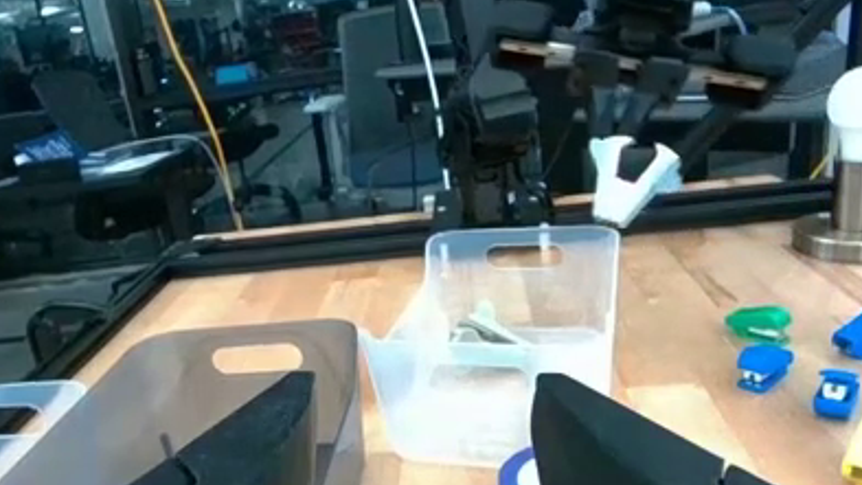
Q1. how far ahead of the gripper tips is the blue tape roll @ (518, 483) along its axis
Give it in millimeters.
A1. 212

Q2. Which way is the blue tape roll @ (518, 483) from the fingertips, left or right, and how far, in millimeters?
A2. 72 to the right

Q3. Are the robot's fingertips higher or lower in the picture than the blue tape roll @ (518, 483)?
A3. higher

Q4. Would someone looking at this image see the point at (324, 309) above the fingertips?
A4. yes

